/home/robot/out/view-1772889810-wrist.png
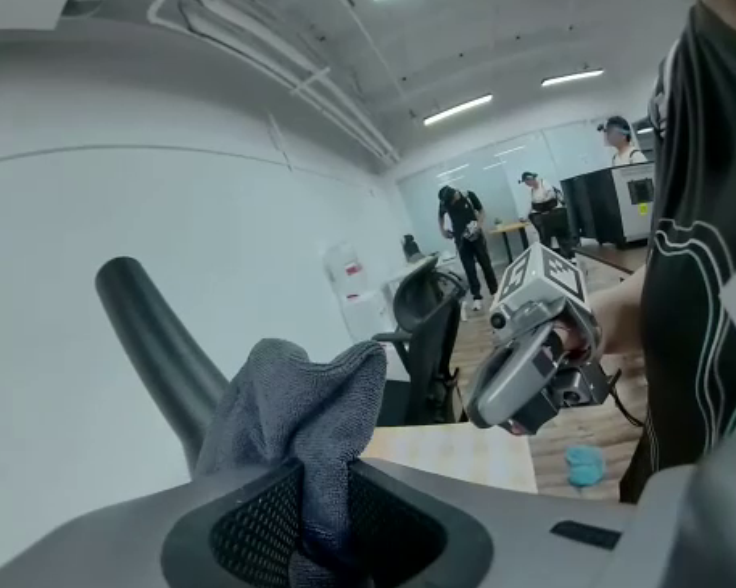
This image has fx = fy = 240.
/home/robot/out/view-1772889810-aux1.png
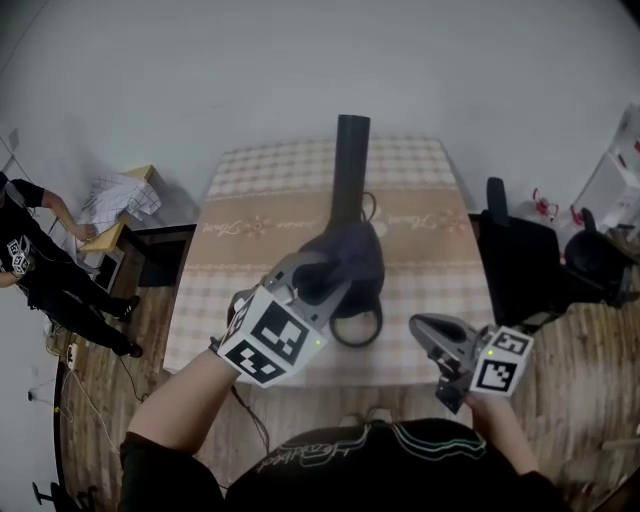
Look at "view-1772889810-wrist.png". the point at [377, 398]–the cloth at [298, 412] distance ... 3.5 centimeters
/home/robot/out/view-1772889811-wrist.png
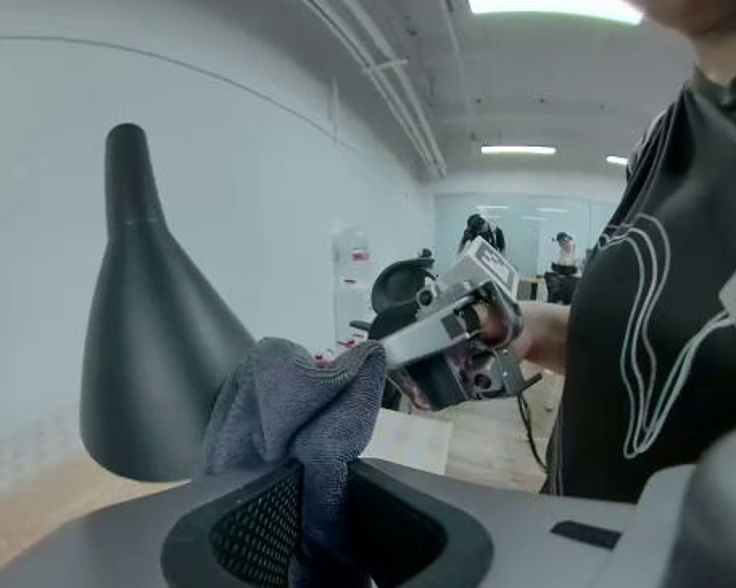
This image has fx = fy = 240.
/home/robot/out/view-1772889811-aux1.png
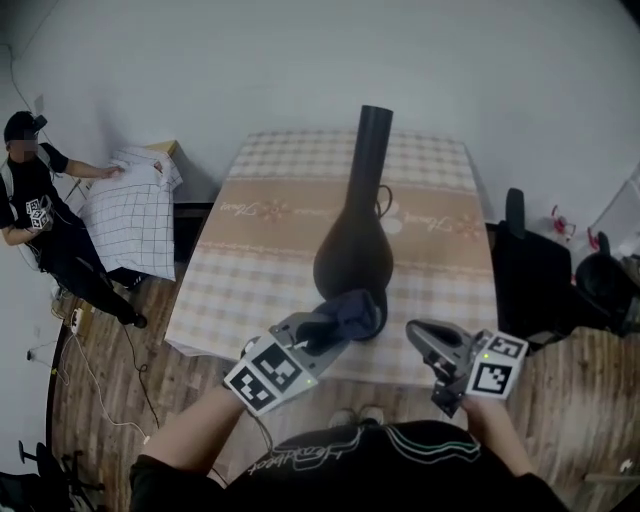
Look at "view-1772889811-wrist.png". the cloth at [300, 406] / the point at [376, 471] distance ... 4.1 centimeters
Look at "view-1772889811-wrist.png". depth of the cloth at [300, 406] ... 8.9 centimeters
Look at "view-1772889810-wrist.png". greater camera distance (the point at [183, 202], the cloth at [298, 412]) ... The point at [183, 202]
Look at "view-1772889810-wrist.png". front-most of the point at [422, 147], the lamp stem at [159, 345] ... The lamp stem at [159, 345]
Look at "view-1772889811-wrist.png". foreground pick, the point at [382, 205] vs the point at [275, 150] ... The point at [275, 150]
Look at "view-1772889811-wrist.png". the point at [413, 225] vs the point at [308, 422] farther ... The point at [413, 225]
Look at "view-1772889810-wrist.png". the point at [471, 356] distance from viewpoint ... 224.7 centimeters
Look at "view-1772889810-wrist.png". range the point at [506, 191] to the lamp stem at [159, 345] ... 565.6 centimeters
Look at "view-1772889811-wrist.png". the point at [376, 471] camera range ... 8.2 centimeters
